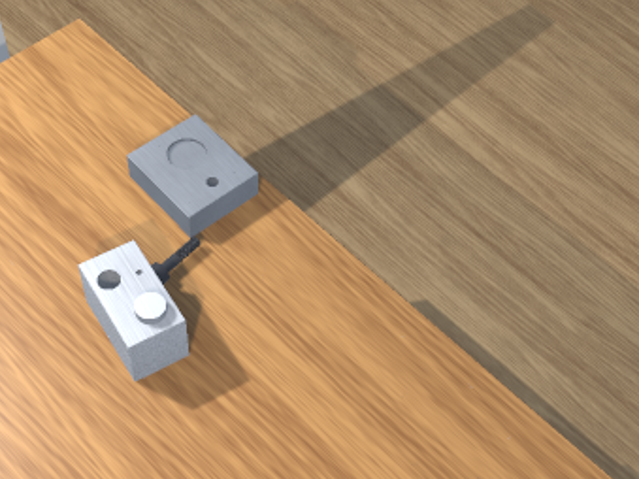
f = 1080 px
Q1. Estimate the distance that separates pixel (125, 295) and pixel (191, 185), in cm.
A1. 14

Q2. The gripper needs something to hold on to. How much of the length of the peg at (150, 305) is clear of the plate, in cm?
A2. 1

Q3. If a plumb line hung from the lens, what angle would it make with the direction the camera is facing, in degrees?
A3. 35

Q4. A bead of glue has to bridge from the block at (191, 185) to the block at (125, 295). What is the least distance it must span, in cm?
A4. 6

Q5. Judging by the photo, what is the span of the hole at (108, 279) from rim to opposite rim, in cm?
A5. 2

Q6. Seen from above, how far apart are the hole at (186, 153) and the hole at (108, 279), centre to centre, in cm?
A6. 16

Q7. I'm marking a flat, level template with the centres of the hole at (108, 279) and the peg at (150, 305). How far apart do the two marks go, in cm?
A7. 4

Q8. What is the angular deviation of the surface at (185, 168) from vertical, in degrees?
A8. 80

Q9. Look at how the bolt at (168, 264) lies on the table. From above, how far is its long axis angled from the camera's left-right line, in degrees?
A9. 49

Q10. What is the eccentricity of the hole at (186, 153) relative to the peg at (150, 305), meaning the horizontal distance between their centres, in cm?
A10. 18

